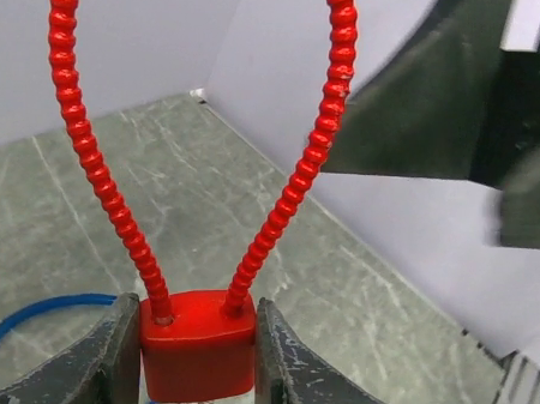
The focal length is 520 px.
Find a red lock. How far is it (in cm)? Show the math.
Location: (196, 350)
Edges: (198, 290), (198, 402)
Size in the image = 402 − 290 = 112 px
Real size ≈ 3.1 cm
Depth = focal length × real size / size in the image = 520 × 3.1 / 112 = 14.4 cm
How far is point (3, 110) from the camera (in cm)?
65.3
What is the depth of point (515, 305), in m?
0.795
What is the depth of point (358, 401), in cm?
7.8
